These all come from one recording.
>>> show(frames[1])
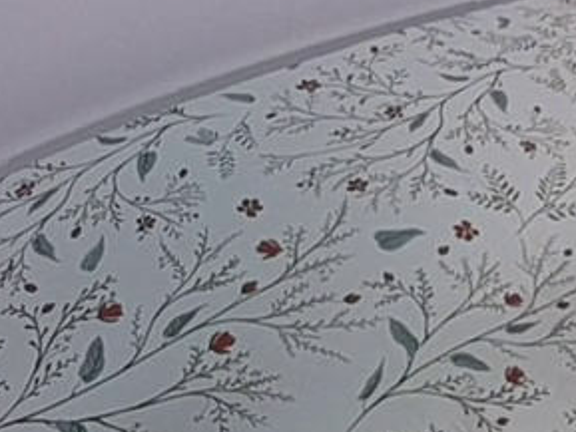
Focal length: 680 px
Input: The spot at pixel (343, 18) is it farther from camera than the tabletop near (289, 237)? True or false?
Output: true
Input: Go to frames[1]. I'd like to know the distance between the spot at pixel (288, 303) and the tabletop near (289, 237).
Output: 0.052 meters
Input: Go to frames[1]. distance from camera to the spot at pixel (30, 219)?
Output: 0.460 meters
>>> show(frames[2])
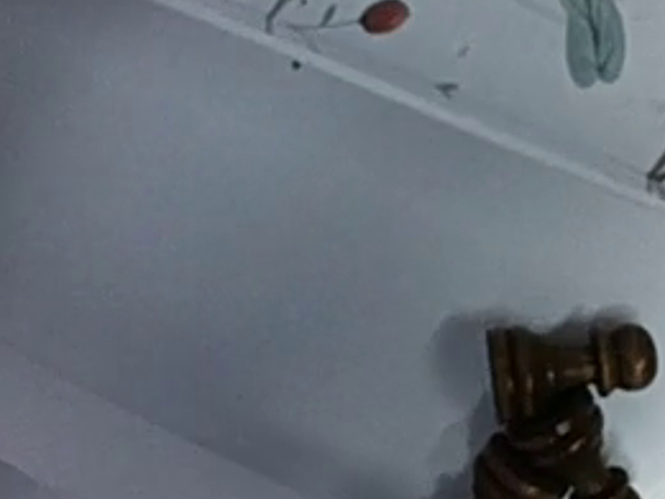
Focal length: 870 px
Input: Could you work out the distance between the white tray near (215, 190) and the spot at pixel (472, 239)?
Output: 0.046 meters
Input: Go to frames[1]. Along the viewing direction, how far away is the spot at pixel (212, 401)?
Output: 0.352 meters
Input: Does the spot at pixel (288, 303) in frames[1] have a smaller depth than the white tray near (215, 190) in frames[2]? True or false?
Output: false
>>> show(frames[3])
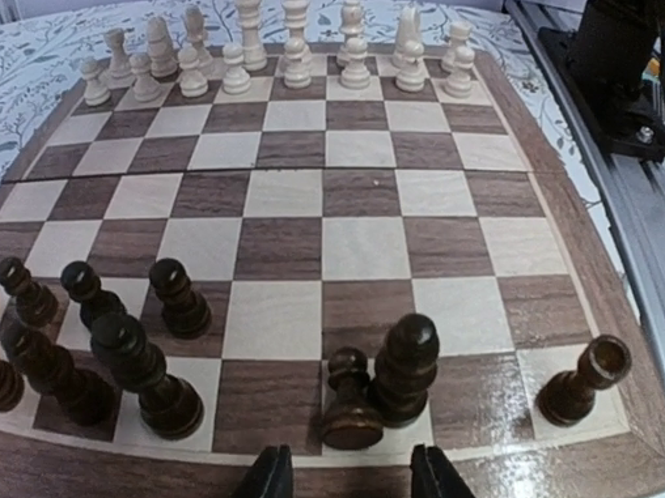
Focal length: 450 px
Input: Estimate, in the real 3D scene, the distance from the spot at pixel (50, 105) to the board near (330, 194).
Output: 0.262 meters
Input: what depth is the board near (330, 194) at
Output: 0.177 meters
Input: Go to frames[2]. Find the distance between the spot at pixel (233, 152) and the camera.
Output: 0.151 meters
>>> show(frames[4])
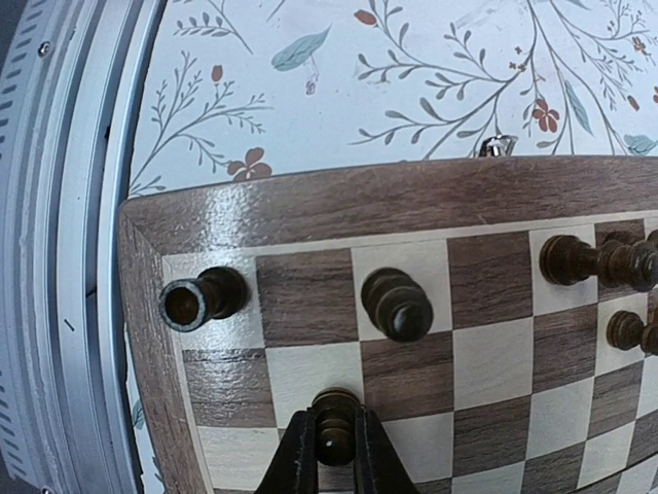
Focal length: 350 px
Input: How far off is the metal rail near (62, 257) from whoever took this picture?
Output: 0.139 meters
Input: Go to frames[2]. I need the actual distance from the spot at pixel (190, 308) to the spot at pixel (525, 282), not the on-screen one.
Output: 0.061 meters
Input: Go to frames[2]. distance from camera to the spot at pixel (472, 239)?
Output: 0.143 meters
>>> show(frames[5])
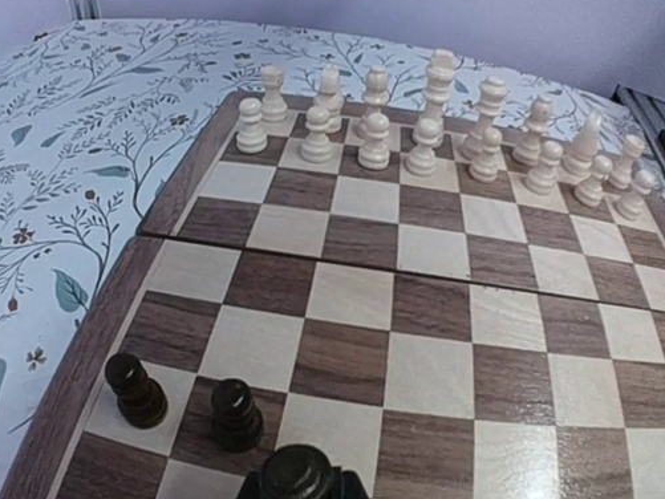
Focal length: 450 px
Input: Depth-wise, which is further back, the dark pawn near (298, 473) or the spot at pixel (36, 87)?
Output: the spot at pixel (36, 87)
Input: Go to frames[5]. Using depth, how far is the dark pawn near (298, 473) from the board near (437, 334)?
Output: 0.091 meters
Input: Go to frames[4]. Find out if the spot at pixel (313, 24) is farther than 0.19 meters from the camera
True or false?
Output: false
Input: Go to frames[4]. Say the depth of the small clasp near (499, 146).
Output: 0.117 meters
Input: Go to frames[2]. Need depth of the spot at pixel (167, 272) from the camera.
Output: 0.159 meters
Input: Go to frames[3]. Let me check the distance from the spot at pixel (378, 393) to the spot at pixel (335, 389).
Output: 0.015 meters
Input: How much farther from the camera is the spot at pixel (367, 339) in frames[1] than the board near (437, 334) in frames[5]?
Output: 0.217 meters
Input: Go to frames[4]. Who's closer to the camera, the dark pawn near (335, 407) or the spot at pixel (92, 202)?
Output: the dark pawn near (335, 407)
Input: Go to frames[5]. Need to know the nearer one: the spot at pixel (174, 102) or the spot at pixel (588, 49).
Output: the spot at pixel (174, 102)
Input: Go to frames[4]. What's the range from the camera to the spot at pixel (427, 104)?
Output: 0.132 meters
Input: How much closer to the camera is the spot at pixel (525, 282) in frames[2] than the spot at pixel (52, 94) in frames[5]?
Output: 0.191 meters
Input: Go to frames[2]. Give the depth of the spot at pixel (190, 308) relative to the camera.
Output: 0.159 meters
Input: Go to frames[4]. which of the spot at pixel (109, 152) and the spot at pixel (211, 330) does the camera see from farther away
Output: the spot at pixel (109, 152)
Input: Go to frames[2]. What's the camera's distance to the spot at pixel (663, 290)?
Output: 0.137 meters
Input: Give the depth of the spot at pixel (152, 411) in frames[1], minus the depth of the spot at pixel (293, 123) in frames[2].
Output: 0.202 meters
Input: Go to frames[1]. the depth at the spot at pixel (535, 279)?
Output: 0.398 meters
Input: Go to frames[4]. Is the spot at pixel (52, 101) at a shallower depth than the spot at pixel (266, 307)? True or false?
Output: false
